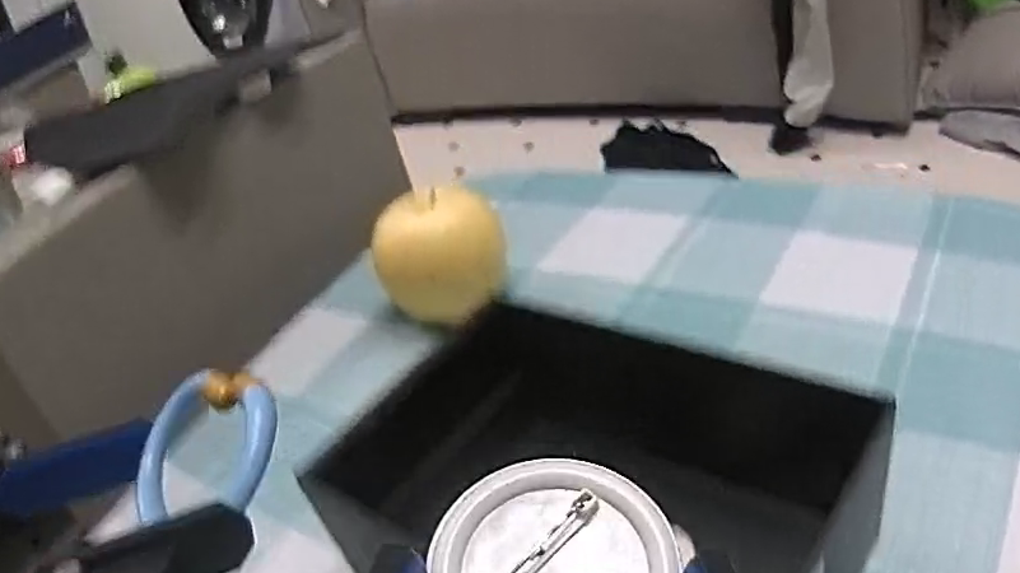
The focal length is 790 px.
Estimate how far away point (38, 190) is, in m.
0.409
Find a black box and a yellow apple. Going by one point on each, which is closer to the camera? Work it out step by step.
Black box: pixel (772, 464), depth: about 29.0 cm
Yellow apple: pixel (439, 240), depth: about 41.0 cm
Comparison: 29.0 < 41.0
Answer: black box
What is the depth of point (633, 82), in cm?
144.2
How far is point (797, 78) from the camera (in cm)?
121.8
